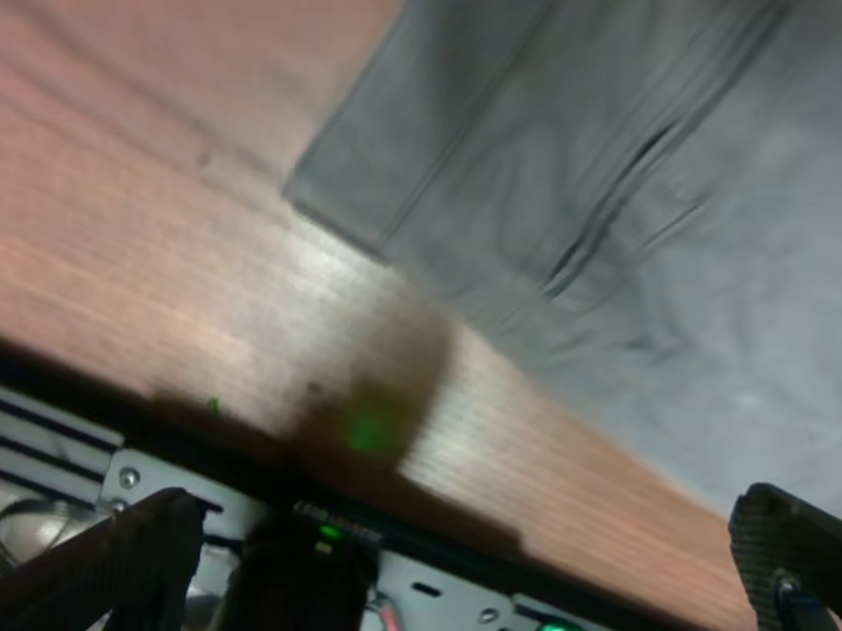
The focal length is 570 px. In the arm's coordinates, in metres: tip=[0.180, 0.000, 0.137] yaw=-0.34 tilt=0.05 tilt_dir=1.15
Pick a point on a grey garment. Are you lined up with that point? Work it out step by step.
Grey garment: at (695, 186)
Where the gripper would land: (464, 266)
Gap right in the image ≈ 0.088 m
Gap up in the image ≈ 0.029 m
Image right, in the arm's axes = (cos(yaw), sin(yaw)) = (cos(-0.34), sin(-0.34)) = (0.943, -0.333)
Image up, in the arm's axes = (-sin(yaw), cos(yaw)) = (0.333, 0.943)
Move = gap right × image right + gap up × image up = 0.088 × (0.943, -0.333) + 0.029 × (0.333, 0.943) = (0.093, -0.002) m
New position = tip + move = (0.180, 0.000) + (0.093, -0.002) = (0.273, -0.002) m
Length of the move = √(0.093² + (-0.002)²) = 0.093 m
Lined up (within 0.02 m)? 0.093 ≥ 0.02, so no
